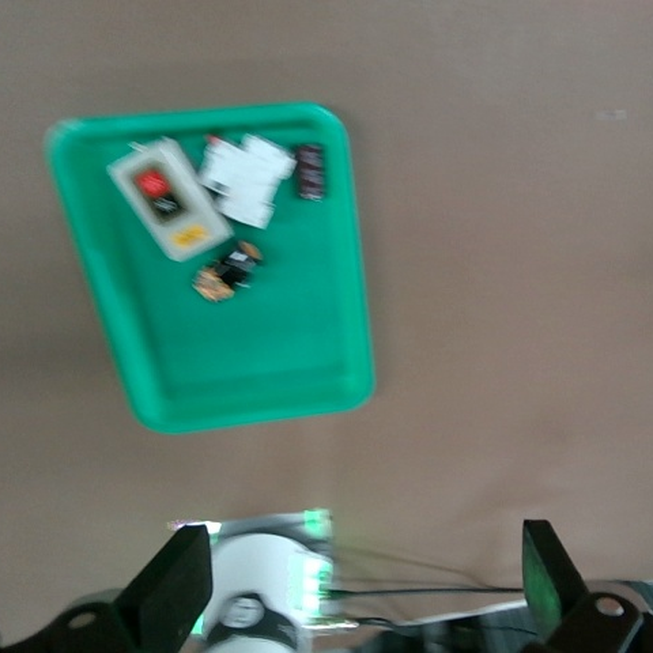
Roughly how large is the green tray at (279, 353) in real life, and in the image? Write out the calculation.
Physical size ≈ 33.0 cm
Edges: (194, 111), (228, 425)
Size in the image = √((228 - 194)² + (425 - 111)²) = 316 px
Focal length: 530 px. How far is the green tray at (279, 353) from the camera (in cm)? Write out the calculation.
Depth = focal length × physical size / size in the image = 530 × 33.0 / 316 = 55.3 cm
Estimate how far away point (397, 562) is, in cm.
77.5
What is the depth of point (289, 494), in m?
0.691
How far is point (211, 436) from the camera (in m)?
0.636
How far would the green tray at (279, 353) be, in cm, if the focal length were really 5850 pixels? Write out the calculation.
Depth = focal length × physical size / size in the image = 5850 × 33.0 / 316 = 610.9 cm
